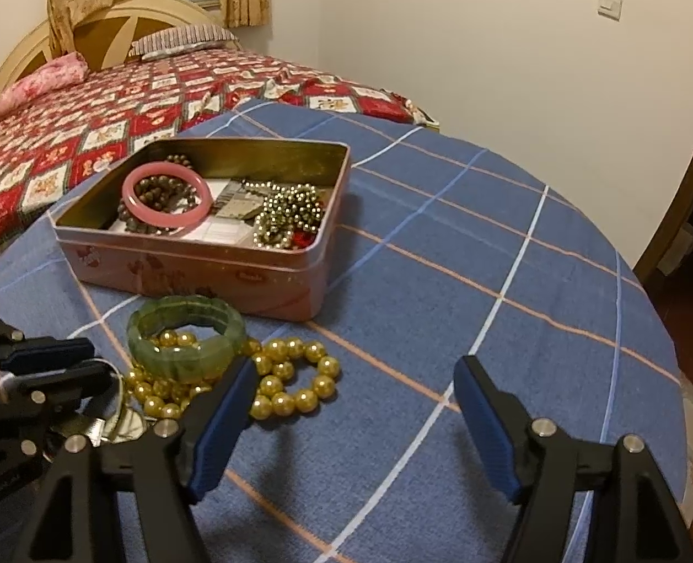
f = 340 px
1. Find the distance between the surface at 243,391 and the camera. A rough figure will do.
10 cm.
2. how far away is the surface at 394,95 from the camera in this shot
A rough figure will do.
66 cm.
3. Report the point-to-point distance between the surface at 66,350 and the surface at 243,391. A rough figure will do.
12 cm.
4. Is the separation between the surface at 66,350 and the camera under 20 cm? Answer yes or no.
Yes.
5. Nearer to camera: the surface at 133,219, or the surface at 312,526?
The surface at 312,526.
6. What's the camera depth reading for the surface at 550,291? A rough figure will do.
21 cm.
